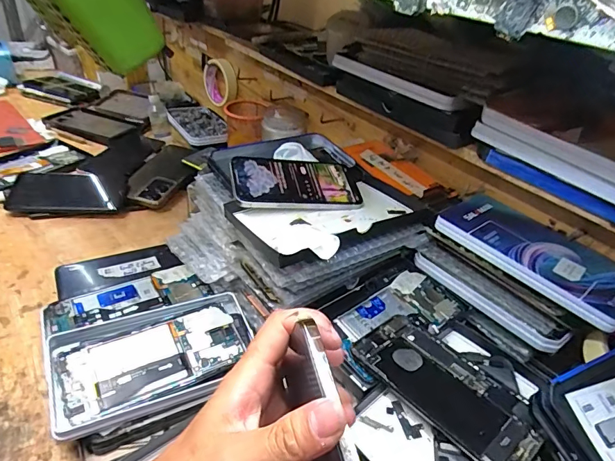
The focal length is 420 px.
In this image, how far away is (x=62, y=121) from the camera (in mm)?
800

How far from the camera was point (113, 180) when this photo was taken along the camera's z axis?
2.130 ft

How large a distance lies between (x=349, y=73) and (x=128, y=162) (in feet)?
1.346

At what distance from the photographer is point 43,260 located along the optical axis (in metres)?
0.519

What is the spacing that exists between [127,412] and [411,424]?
0.773ft

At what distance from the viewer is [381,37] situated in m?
0.478

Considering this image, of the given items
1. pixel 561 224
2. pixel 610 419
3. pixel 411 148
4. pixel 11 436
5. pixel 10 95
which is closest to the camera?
pixel 610 419

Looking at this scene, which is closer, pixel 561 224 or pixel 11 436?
pixel 11 436

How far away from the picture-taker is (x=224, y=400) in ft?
0.771

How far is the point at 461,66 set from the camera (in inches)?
16.27

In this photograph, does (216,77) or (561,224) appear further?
(216,77)

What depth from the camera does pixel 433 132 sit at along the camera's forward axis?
455 millimetres

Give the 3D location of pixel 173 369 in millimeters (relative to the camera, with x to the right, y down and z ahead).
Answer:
(-122, 126, 384)

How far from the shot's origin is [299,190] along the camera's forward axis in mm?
459

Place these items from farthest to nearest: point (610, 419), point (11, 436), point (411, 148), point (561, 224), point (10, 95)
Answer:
point (10, 95), point (411, 148), point (561, 224), point (11, 436), point (610, 419)

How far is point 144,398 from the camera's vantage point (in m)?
0.360

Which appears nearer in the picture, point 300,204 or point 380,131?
point 300,204

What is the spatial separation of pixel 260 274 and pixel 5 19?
3.995 feet

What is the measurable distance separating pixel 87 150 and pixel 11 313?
377 millimetres

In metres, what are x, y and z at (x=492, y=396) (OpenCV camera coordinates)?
(0.152, 0.137, 0.346)

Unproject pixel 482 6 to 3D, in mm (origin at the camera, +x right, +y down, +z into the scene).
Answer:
(78, -100, 188)

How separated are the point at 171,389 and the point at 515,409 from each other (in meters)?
0.287

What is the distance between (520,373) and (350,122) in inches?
16.05
